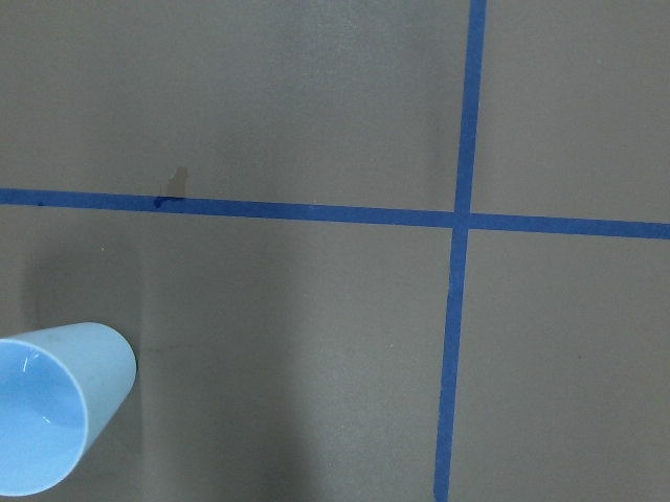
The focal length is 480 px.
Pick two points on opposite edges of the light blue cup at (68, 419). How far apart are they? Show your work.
Physical size ≈ 7.8 cm
Edges: (68, 325), (68, 475)
Apparent size = 475 - 325 = 150 px
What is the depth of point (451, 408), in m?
0.313
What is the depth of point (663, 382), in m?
0.311
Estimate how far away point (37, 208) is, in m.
0.302
